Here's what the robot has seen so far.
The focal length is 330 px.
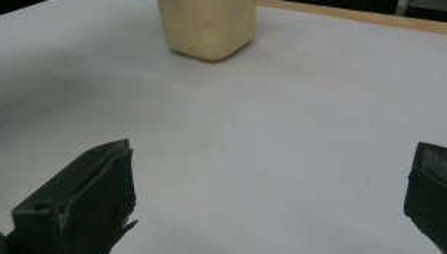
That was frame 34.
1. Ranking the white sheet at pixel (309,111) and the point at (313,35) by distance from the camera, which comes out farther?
point at (313,35)
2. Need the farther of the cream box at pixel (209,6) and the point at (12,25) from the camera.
point at (12,25)
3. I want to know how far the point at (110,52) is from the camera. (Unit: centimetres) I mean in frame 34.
38.5
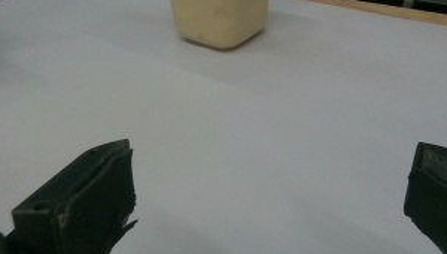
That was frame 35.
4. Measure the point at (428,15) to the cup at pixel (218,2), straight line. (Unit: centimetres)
31.4
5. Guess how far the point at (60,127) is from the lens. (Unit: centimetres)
25.2
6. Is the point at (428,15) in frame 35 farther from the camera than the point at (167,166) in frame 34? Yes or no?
yes
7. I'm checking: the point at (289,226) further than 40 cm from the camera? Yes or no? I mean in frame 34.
no
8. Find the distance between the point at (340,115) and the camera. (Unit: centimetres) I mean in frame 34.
25.3
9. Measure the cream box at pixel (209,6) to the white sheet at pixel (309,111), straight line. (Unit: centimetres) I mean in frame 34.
13.4
